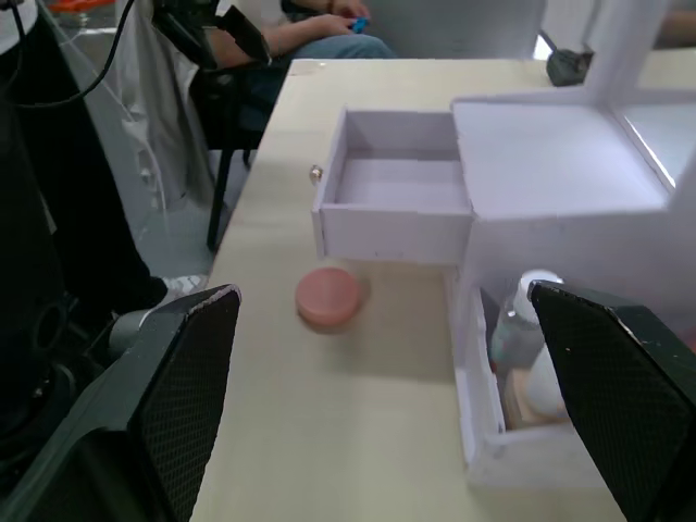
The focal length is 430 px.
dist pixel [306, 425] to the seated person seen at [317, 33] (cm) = 101.2
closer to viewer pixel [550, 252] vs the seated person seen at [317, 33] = pixel [550, 252]
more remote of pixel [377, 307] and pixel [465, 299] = pixel [377, 307]
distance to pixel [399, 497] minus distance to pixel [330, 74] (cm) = -44.4
